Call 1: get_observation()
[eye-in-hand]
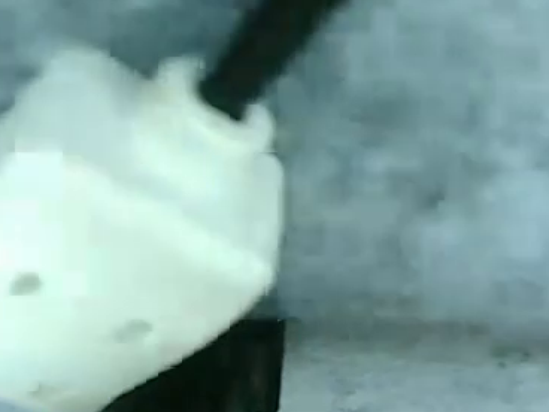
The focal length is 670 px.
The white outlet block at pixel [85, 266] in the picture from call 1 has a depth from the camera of 7 cm.
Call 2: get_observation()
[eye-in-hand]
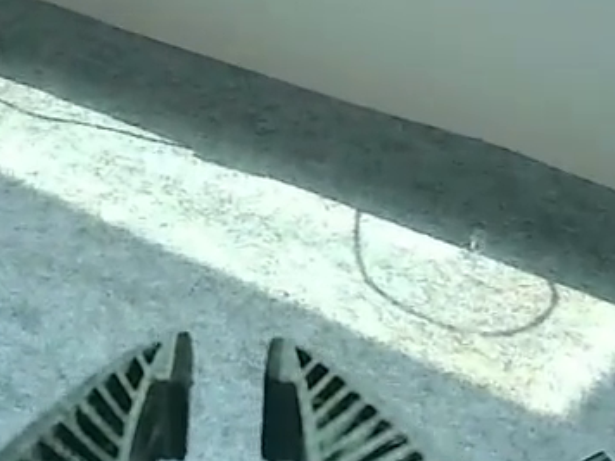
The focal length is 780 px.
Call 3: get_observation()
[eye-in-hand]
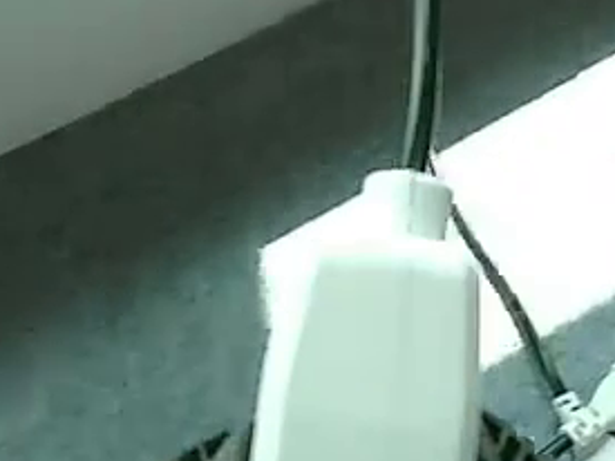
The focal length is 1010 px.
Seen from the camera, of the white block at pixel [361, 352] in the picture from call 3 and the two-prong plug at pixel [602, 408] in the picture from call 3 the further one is the two-prong plug.
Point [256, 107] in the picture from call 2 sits 44 cm from the camera.
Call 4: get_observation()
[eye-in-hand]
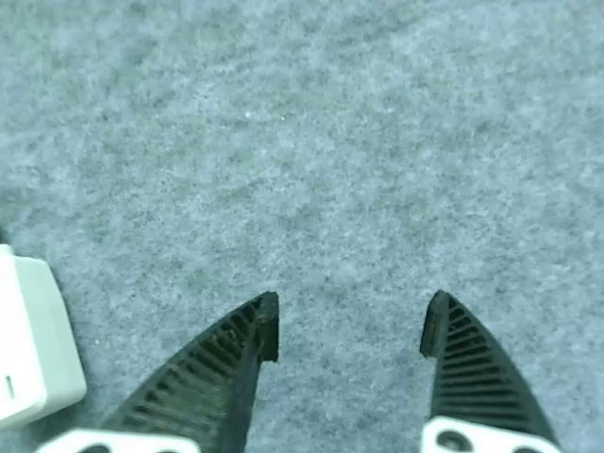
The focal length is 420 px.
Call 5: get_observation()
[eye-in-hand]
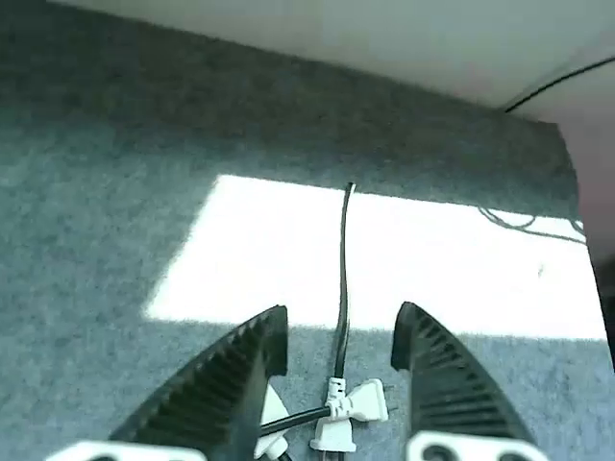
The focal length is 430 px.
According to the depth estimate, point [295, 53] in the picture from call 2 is 52 cm from the camera.
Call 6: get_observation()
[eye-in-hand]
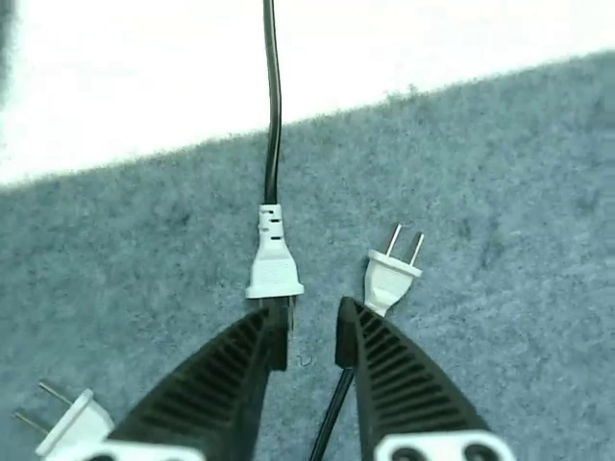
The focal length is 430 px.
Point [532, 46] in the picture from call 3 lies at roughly 47 cm from the camera.
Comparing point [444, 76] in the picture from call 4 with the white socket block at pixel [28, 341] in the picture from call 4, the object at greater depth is point [444, 76] in the picture from call 4.
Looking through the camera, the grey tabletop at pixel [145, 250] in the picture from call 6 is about 19 cm away.
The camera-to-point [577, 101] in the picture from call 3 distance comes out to 45 cm.
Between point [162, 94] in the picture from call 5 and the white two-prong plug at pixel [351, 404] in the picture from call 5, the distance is 23 cm.
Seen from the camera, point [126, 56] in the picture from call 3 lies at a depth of 48 cm.
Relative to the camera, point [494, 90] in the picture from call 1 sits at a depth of 7 cm.
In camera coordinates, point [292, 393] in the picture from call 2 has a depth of 11 cm.
